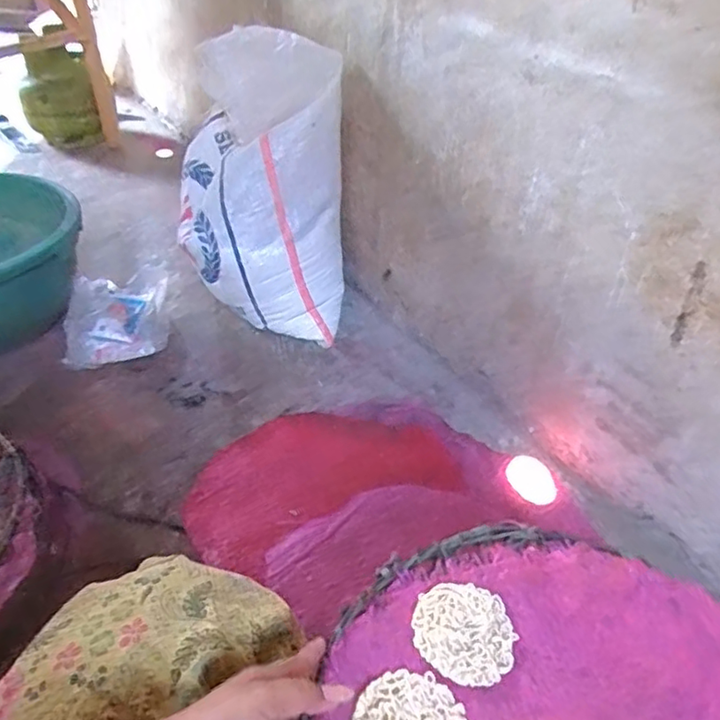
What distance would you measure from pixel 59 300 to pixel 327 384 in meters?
0.463

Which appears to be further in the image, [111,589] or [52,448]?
[52,448]

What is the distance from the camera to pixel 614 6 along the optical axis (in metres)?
0.608

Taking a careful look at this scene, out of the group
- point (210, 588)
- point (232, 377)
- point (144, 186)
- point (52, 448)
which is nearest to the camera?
point (210, 588)

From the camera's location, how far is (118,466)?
854mm

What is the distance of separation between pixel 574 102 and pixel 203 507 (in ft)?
2.172

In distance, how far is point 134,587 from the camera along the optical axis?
1.610ft

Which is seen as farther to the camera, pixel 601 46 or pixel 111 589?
pixel 601 46

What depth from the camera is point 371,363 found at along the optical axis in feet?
3.514

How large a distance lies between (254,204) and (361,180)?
230 mm

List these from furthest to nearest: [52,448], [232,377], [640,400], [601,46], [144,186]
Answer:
1. [144,186]
2. [232,377]
3. [52,448]
4. [640,400]
5. [601,46]

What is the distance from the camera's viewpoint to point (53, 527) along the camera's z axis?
0.762 m

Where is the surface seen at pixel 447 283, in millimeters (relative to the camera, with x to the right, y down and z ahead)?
(142, -125, 1006)

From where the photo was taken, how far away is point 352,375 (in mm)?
1041

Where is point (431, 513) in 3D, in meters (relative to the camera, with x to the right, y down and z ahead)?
(0.092, 0.198, 0.805)

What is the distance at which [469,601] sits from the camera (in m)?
0.490

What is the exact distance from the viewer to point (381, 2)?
889 millimetres

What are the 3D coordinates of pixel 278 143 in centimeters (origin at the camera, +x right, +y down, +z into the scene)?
(-12.9, -34.1, 96.2)

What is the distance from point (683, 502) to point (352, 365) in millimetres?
533

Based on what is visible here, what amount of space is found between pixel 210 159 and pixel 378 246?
33.6cm

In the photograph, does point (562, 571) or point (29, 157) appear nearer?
point (562, 571)

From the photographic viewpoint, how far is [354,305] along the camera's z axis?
117.8 cm

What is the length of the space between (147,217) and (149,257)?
13.3 centimetres
